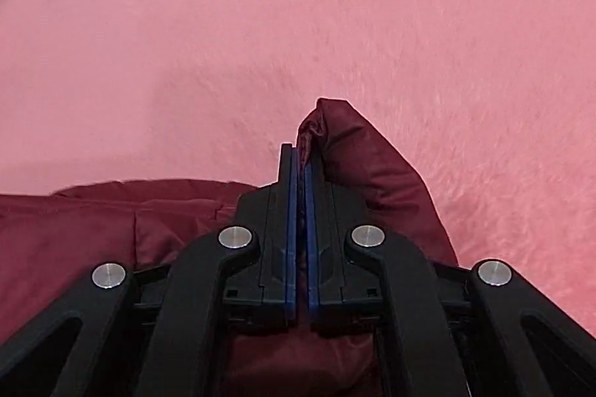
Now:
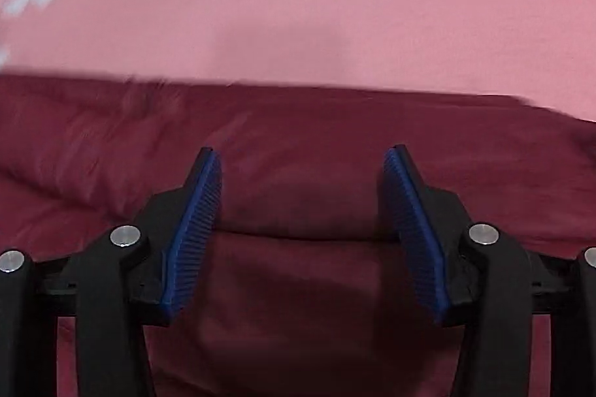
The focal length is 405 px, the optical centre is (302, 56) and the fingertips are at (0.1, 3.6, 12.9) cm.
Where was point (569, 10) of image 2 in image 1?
[352, 13]
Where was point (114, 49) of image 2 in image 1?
out of view
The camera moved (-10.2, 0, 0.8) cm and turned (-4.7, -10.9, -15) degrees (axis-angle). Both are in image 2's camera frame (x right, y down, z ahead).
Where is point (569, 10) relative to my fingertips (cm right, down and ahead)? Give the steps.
Same point in image 1: (352, 13)
Lens distortion: too large to triangulate
Estimated depth ≈ 24.9 cm
Right of the camera ≈ 19.7 cm
Down from the camera ≈ -3.4 cm
Offset = (right, down, depth) − fingertips = (19.7, -3.4, 24.9) − (0.1, 3.6, 12.9) = (19.6, -7.0, 12.0) cm
Is that point where the fingertips would close? no
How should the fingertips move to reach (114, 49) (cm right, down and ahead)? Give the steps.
Same point in image 1: out of view, so can't triangulate
Estimated depth ≈ 32.3 cm
Right of the camera ≈ -16.2 cm
Down from the camera ≈ -0.5 cm
Offset = (right, down, depth) − fingertips = (-16.2, -0.5, 32.3) − (0.1, 3.6, 12.9) = (-16.3, -4.1, 19.4) cm
Is that point where the fingertips would close? no
